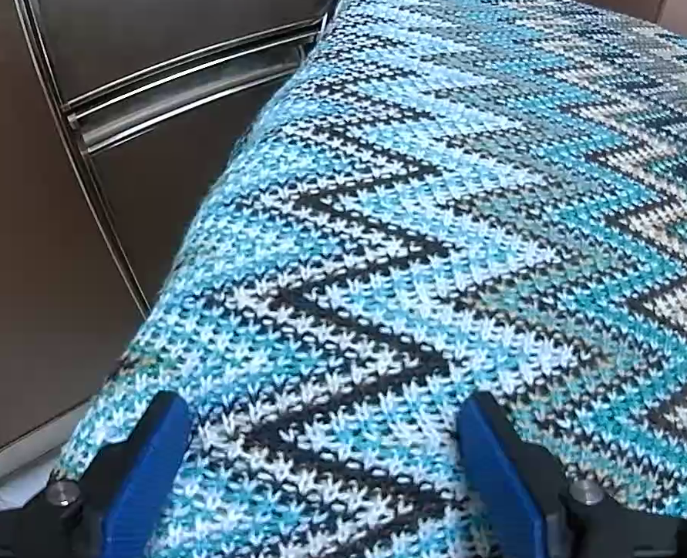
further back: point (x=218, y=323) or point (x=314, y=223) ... Point (x=314, y=223).
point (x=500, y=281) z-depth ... 15 centimetres.
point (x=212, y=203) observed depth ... 17 centimetres.
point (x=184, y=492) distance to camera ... 10 centimetres.
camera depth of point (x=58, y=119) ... 26 centimetres.
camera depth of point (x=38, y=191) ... 29 centimetres.
